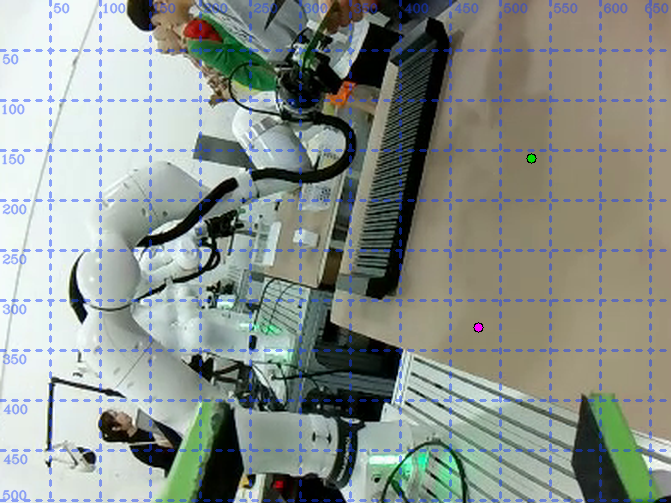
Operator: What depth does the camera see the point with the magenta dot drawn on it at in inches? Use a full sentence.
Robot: Looking through the camera, the point with the magenta dot drawn on it is about 27.4 in away.
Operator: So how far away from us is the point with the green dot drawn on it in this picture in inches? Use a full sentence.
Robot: The point with the green dot drawn on it has a depth from the camera of 26.3 in.
